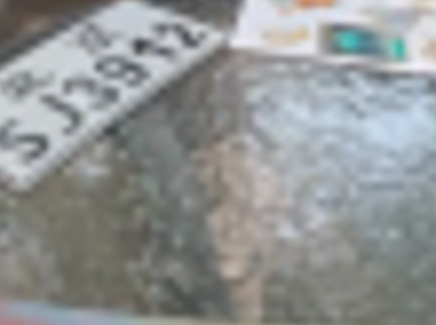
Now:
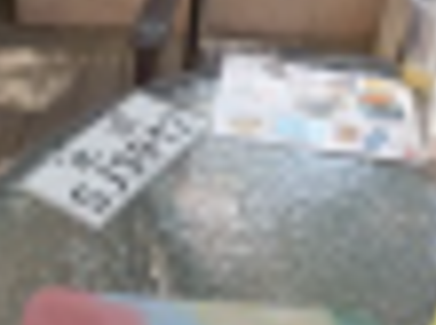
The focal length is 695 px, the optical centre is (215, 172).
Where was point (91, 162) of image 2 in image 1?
[34, 87]
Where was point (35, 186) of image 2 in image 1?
out of view
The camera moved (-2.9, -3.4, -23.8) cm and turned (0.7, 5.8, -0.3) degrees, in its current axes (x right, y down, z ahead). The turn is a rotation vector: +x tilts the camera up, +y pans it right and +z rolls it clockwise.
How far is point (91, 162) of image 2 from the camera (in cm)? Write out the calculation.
Match in image 1: (34, 87)
Lens distortion: too large to triangulate
Depth by eye ≈ 60.9 cm
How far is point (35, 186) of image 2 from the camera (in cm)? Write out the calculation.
Match in image 1: out of view, so can't triangulate
Depth by eye ≈ 57.9 cm
